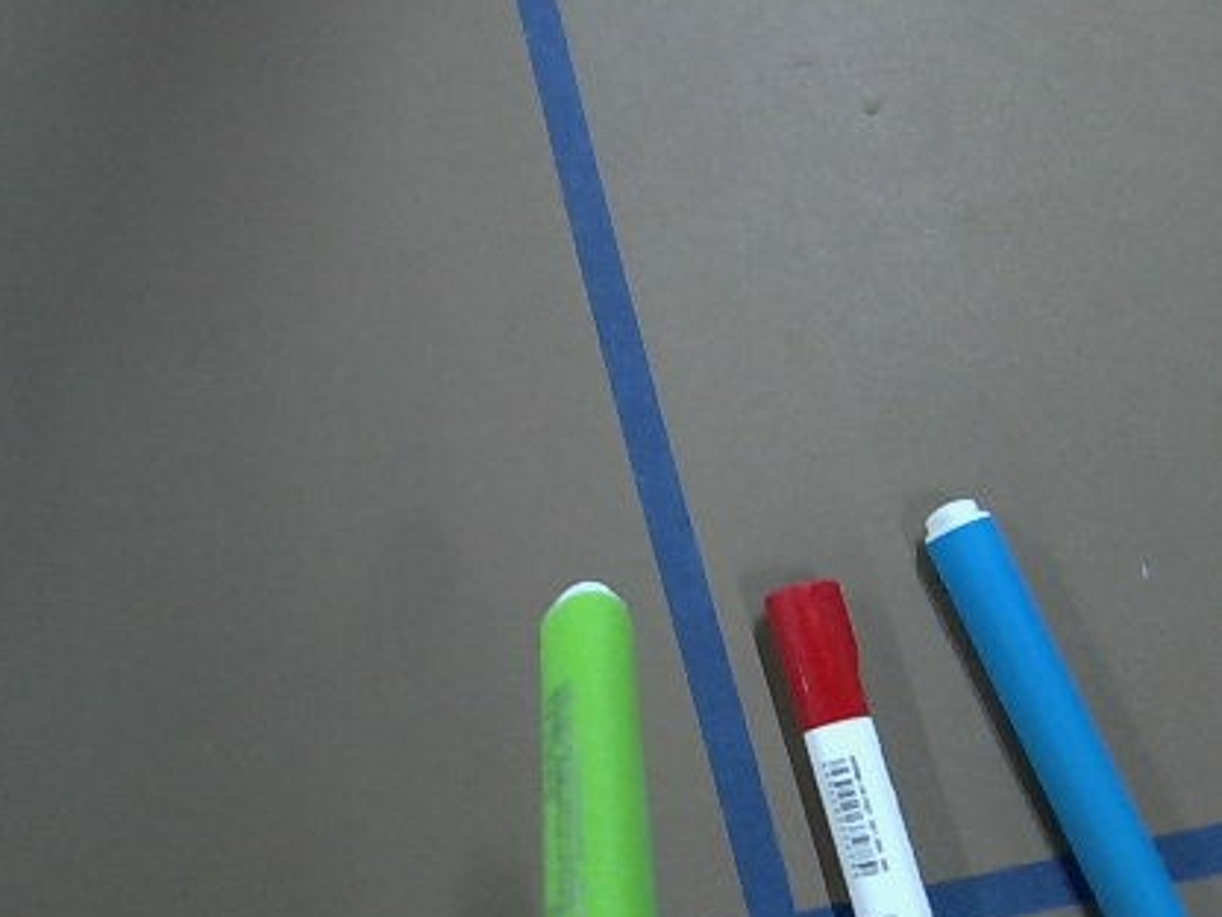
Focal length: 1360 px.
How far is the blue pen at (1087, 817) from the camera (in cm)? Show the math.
True size: about 1.5 cm
Opposite edges: (1064, 829), (1130, 797)
Size in pixels = sqrt((1130 - 1064)^2 + (829 - 797)^2) = 73 px
Distance = focal length * true size / size in pixels = 1360 * 1.5 / 73 = 27.9 cm
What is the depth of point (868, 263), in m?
0.33
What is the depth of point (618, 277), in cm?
33.0
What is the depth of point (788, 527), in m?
0.31
